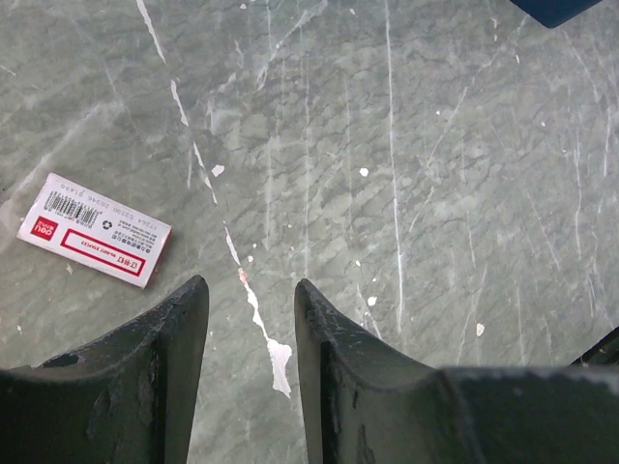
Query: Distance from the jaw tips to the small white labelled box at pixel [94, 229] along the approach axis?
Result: Looks like 6.0 centimeters.
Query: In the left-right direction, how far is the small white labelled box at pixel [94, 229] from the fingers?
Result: It's 8.6 centimeters to the left.
